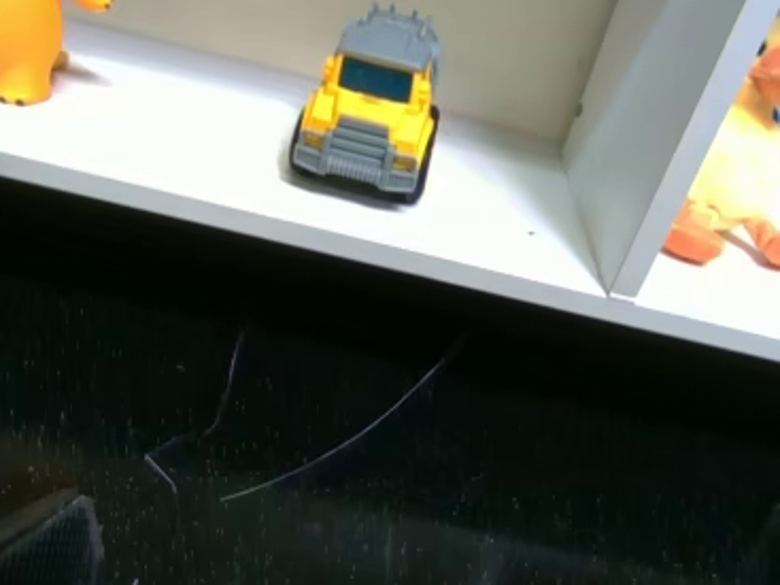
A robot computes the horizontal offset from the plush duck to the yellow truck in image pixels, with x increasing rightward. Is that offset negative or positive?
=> negative
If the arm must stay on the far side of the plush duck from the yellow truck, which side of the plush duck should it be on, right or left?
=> right
